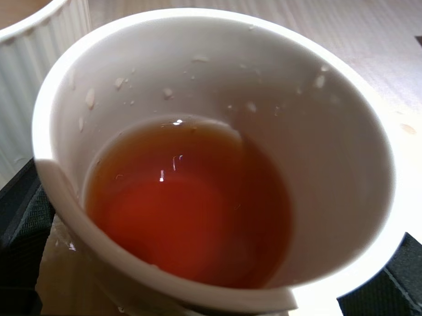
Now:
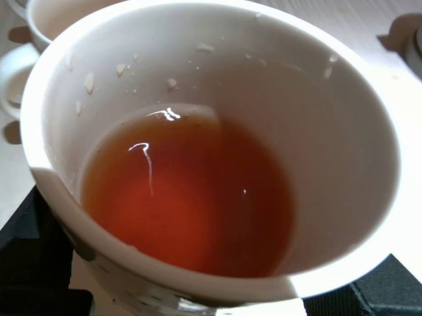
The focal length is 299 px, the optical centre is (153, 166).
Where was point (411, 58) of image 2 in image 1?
out of view
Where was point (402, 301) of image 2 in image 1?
on the gripper
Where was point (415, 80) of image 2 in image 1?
out of view
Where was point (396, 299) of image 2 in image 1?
on the gripper
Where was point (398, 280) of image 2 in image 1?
on the gripper
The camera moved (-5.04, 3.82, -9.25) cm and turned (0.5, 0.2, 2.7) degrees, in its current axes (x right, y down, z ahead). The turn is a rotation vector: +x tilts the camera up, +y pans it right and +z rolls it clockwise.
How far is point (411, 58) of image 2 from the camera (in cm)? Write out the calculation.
Same point in image 1: out of view, so can't triangulate
Depth by eye ≈ 33.9 cm
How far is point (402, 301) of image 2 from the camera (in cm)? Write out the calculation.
Same point in image 1: it moves with the camera, so can't triangulate
Depth by eye ≈ 7.2 cm
